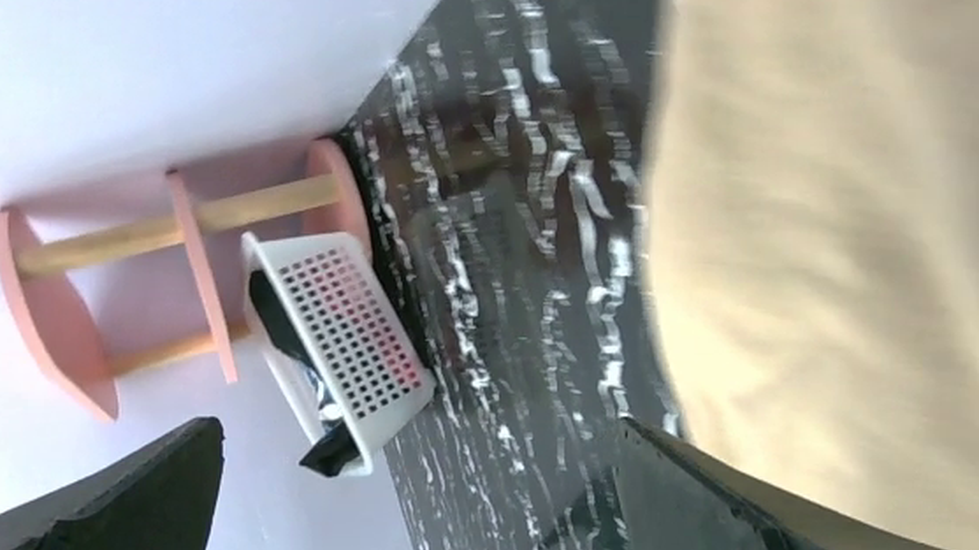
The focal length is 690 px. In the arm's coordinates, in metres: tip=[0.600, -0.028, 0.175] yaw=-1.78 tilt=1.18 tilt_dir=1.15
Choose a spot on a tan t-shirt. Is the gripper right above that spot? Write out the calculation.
Tan t-shirt: pixel (812, 183)
Going straight down, the gripper lands at: (856, 280)
Error right in the picture ≈ -0.023 m
Error up in the picture ≈ 0.020 m
Picture right, in the arm's axes = (cos(yaw), sin(yaw)) = (cos(-1.78), sin(-1.78)) = (-0.208, -0.978)
Picture up, in the arm's axes = (-sin(yaw), cos(yaw)) = (0.978, -0.208)
Move = error right · picture right + error up · picture up = -0.023 · (-0.208, -0.978) + 0.020 · (0.978, -0.208) = (0.024, 0.018) m
Goal = tip + move = (0.600, -0.028) + (0.024, 0.018) = (0.624, -0.010) m
Distance to move = √(0.024² + 0.018²) = 0.030 m
Lined up (within 0.02 m)? 0.030 ≥ 0.02, so no
